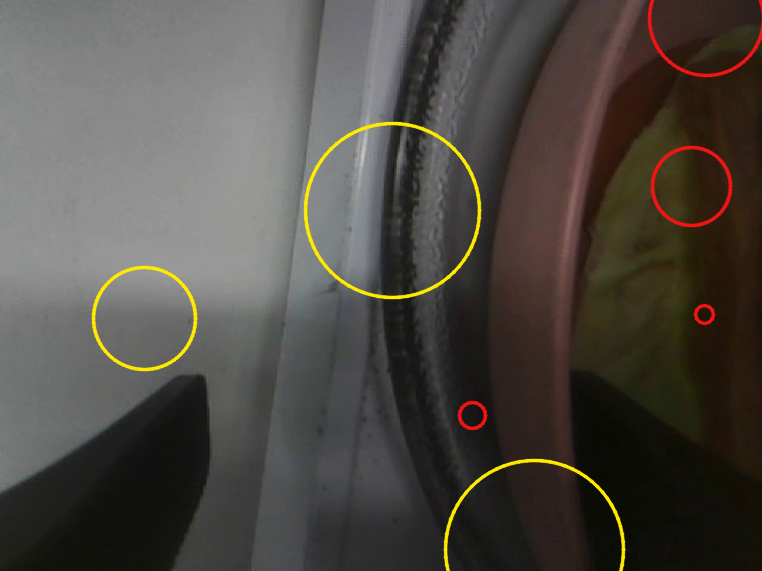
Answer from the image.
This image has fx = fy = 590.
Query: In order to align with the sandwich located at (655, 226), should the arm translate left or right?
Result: right
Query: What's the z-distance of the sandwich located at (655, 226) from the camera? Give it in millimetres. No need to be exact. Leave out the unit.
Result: 133
